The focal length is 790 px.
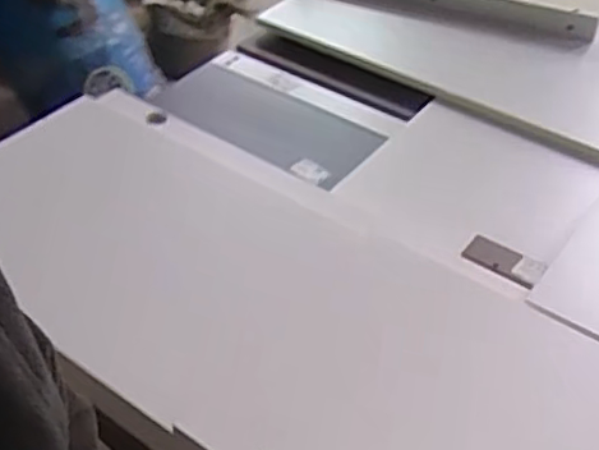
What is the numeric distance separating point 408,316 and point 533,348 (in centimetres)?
15.7

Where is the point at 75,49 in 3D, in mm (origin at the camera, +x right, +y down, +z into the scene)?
(-680, -534, 2406)

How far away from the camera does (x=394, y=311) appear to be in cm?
101.6

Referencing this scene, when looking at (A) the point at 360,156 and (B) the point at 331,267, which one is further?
(A) the point at 360,156

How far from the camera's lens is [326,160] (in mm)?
1317

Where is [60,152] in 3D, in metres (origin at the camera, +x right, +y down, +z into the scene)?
(-0.374, -0.113, 1.241)

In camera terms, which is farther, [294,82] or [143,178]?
[294,82]

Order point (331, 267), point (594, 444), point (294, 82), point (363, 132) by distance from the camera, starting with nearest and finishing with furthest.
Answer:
point (594, 444)
point (331, 267)
point (363, 132)
point (294, 82)

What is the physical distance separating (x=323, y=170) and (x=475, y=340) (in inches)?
16.87

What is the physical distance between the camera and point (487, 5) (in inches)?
65.11

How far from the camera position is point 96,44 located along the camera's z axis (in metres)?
2.415

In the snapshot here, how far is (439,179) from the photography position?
55.41 inches

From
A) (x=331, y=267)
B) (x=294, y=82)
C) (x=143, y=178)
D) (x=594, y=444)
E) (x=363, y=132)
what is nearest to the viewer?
(x=594, y=444)

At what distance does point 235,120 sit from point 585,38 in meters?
0.731

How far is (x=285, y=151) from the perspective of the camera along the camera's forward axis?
51.99 inches

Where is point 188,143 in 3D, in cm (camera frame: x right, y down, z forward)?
(-17.3, -12.6, 123.1)

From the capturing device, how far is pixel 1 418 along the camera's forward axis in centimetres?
25.6

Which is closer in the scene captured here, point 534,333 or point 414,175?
point 534,333

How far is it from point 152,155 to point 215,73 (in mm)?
382

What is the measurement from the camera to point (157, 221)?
1.178 metres

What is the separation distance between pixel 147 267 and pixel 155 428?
310 mm

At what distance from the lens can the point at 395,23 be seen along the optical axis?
159.5 cm

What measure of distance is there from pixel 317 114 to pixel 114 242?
0.496 meters
